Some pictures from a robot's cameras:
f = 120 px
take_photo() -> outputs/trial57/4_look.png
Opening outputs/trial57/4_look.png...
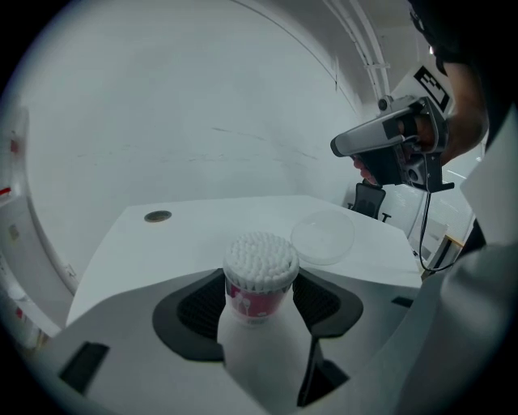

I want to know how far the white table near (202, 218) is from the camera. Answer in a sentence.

The camera is separated from the white table near (202, 218) by 28.4 centimeters.

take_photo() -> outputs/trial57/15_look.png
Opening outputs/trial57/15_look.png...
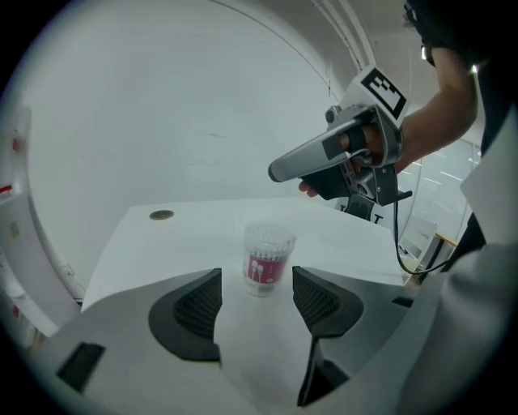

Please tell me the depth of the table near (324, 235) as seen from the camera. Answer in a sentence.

The range from the camera to the table near (324, 235) is 32.6 centimeters.

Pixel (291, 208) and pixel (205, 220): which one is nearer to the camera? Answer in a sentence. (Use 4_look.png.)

Between pixel (291, 208) and pixel (205, 220), the one closer to the camera is pixel (205, 220).

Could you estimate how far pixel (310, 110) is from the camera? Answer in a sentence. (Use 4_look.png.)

The distance from the camera to pixel (310, 110) comes out to 83.7 centimeters.

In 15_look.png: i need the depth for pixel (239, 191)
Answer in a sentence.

The range from the camera to pixel (239, 191) is 76.8 centimeters.

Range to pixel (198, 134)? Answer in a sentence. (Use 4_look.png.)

The camera is separated from pixel (198, 134) by 49.0 centimeters.

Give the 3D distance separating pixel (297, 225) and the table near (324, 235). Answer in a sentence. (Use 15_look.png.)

In the real scene, pixel (297, 225) and the table near (324, 235) are separated by 8.7 centimeters, point to point.

